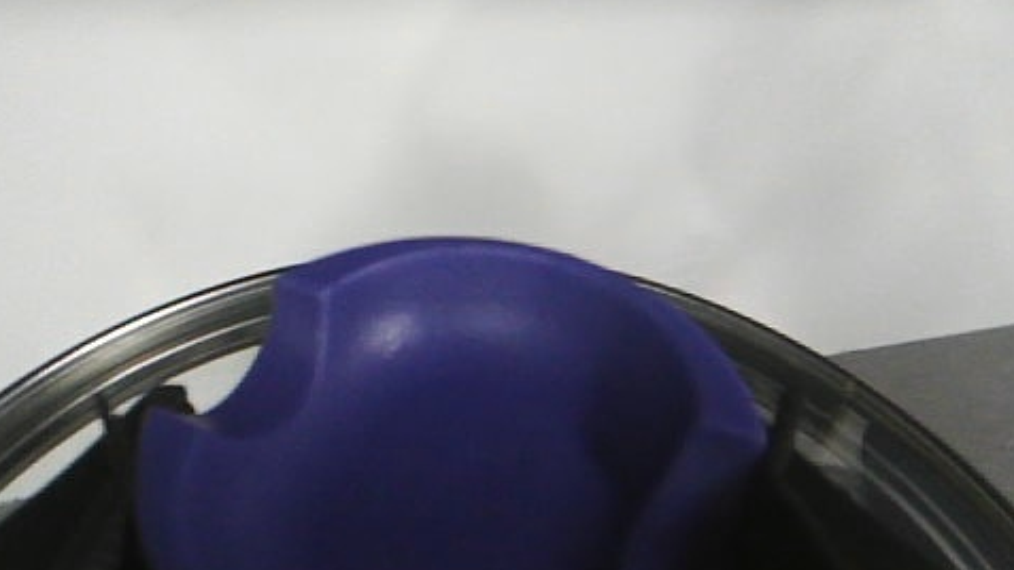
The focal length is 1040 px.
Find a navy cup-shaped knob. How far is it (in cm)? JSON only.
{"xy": [455, 507], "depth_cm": 10.5}
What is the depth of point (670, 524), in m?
0.10
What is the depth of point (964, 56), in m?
0.56
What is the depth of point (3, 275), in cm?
42.0
